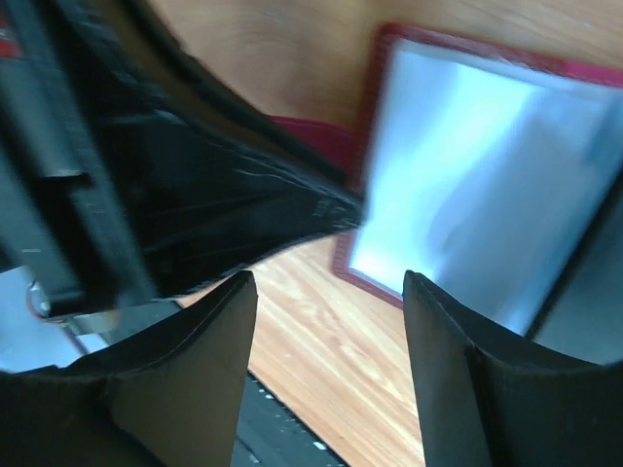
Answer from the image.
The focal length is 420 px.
### Range to the point at 214,430, in cm? Leave out the unit.
9.8

### The point at 281,132 nearer to the lens than the point at 479,334?
No.

### Does the point at 333,197 sit beyond the 30 centimetres mark from the camera?
No.

